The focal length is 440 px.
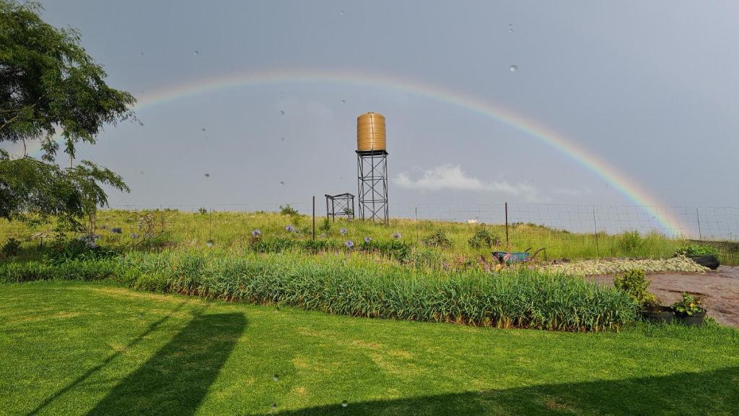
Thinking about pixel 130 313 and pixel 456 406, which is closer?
pixel 456 406

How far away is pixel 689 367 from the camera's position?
4.45 metres

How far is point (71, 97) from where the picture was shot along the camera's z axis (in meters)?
12.7

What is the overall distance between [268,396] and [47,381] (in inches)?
81.1

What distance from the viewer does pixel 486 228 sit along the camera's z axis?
2377 cm

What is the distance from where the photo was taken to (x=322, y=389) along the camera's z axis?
12.2ft

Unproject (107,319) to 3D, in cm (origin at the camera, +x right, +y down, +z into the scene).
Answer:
(-368, 157, 620)

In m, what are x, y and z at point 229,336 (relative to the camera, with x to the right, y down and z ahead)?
(-1.71, 1.57, 5.40)

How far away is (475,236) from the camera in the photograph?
15.8 metres

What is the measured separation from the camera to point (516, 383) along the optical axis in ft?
12.9

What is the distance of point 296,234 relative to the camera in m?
17.3

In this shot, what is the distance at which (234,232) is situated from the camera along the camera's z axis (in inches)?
704

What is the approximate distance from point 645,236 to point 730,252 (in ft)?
8.34

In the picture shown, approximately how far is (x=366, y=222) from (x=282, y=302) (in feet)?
49.9

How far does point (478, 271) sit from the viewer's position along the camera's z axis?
7527mm

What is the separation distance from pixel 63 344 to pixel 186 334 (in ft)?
4.22

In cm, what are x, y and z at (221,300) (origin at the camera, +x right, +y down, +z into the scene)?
(-267, 168, 798)

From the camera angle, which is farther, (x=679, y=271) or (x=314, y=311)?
(x=679, y=271)

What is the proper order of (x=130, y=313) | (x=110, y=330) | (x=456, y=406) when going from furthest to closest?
(x=130, y=313) → (x=110, y=330) → (x=456, y=406)

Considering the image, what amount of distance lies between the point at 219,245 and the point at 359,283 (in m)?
8.34

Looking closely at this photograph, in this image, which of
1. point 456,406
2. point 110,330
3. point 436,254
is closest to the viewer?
point 456,406

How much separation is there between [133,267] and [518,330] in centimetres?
841

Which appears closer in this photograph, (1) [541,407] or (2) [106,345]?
(1) [541,407]
